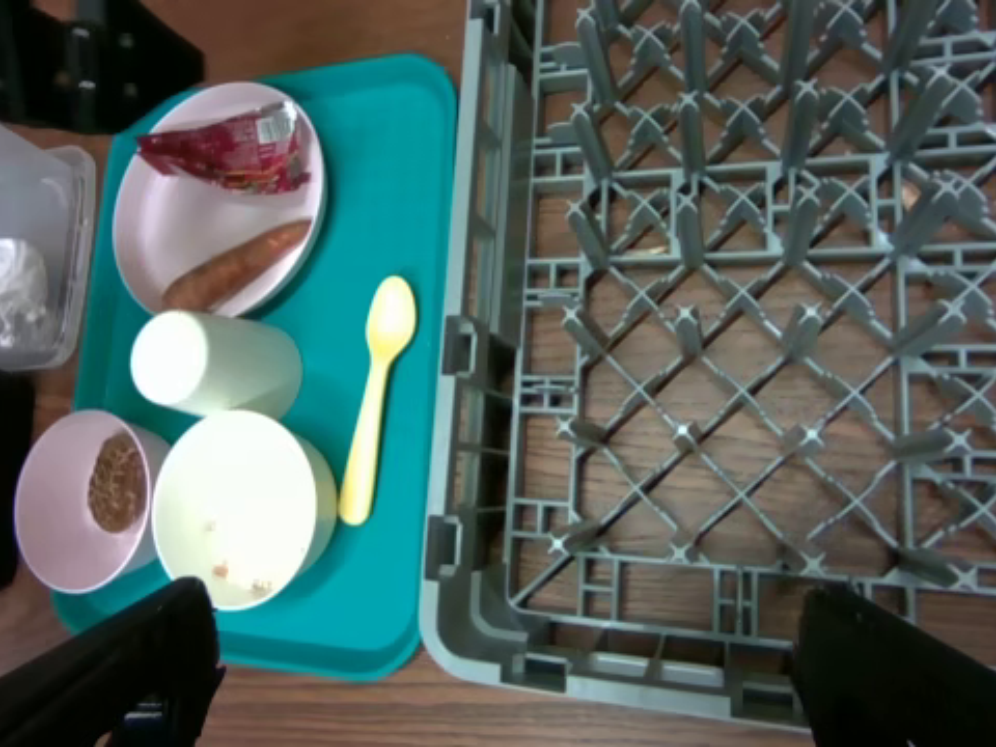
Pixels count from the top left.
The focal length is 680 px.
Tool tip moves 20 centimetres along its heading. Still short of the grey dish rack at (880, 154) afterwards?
yes
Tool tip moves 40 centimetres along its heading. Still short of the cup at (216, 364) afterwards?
no
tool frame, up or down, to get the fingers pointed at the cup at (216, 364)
down
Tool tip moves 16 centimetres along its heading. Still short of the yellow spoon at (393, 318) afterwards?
yes
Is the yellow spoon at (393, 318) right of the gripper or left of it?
left
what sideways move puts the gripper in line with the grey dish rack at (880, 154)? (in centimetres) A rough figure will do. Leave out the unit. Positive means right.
20
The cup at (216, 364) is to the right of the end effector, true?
no
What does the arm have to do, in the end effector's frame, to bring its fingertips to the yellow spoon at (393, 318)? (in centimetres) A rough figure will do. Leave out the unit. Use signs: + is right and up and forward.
(-7, -8, 34)
